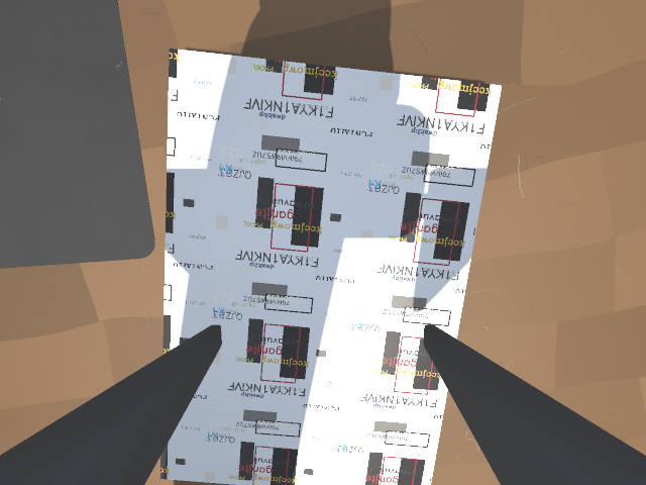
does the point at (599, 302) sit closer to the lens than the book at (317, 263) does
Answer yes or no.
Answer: No.
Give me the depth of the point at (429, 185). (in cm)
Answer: 15.1 cm.
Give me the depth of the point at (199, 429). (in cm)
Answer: 17.1 cm.
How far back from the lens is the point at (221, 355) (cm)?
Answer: 16.4 cm.
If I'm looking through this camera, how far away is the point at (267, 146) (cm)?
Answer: 14.7 cm.
